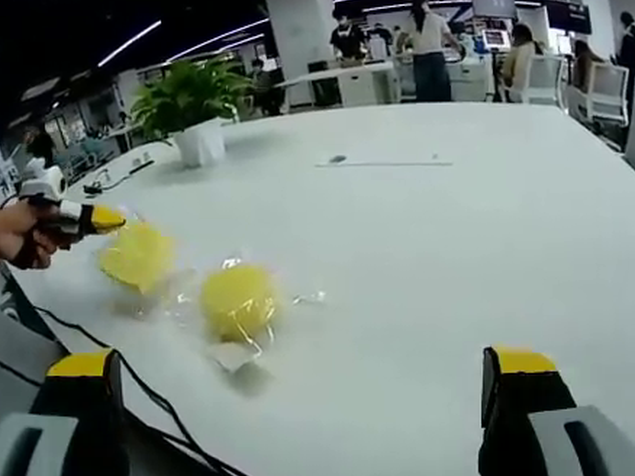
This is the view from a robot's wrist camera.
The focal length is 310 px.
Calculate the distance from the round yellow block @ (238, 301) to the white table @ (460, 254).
252 mm.
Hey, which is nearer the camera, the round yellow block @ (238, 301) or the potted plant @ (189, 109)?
The round yellow block.
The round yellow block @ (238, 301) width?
77 mm.
